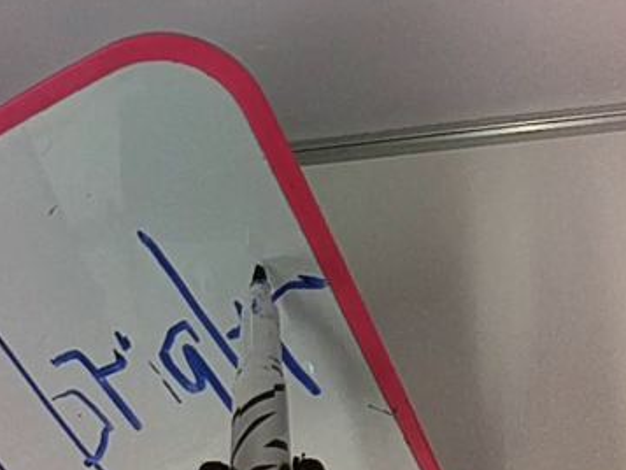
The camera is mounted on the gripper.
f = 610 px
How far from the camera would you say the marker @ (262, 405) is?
It's 10.4 cm away.
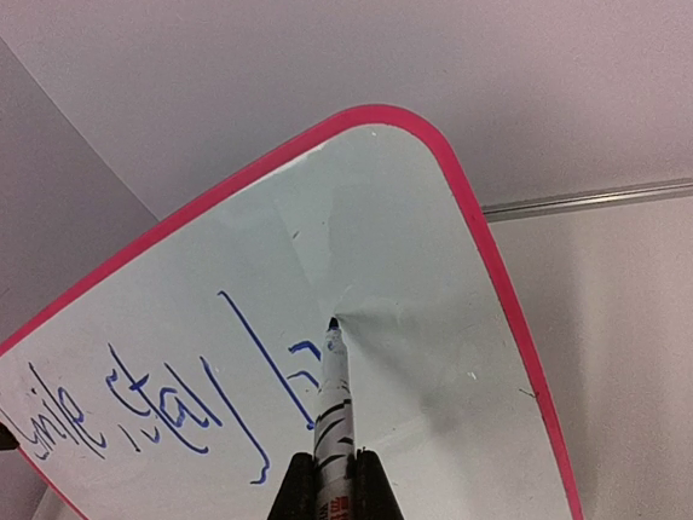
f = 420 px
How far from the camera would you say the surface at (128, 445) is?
It's 20.2 cm away.
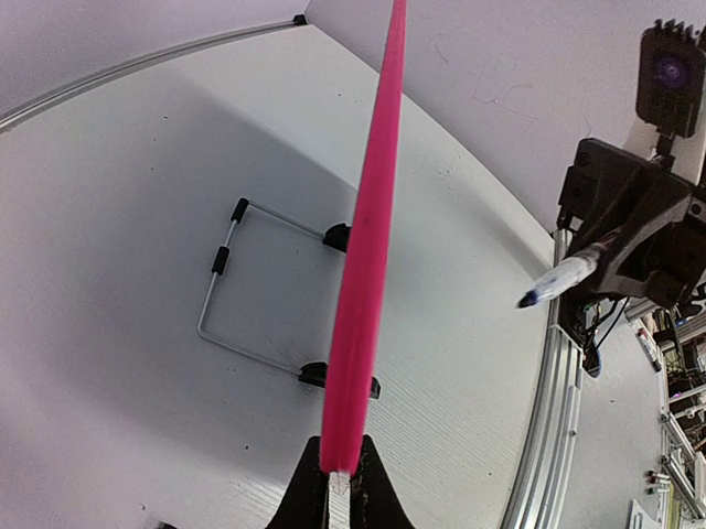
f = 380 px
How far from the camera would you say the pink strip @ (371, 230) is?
It's 6.0 cm away.
